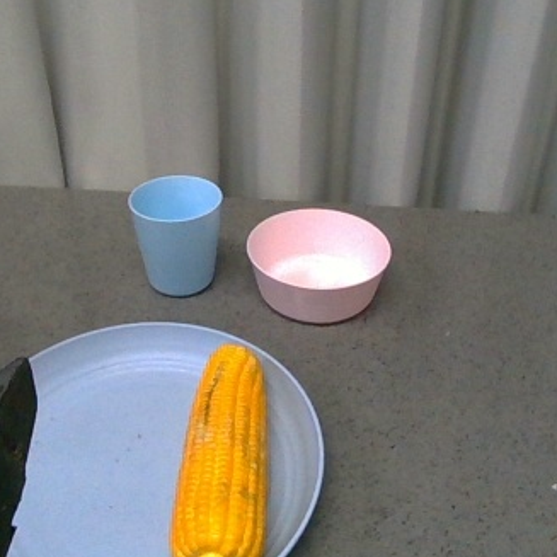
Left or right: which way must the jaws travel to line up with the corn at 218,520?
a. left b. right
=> a
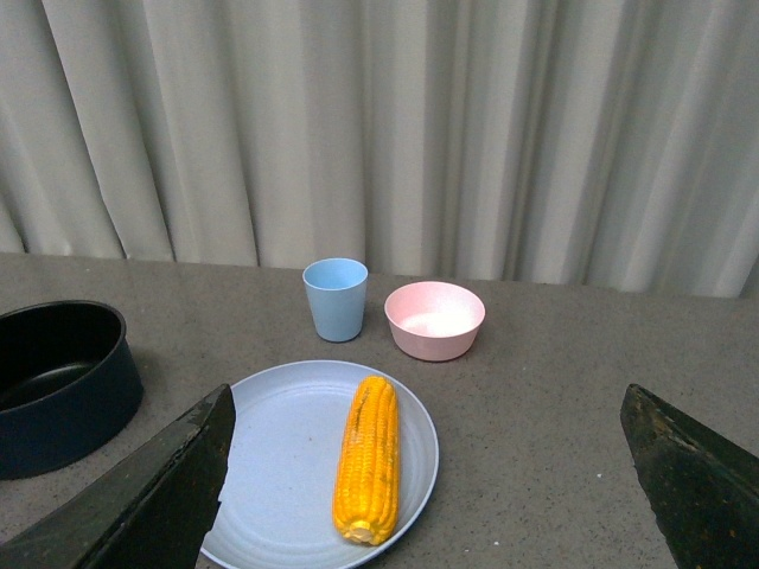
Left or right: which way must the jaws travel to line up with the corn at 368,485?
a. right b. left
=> b
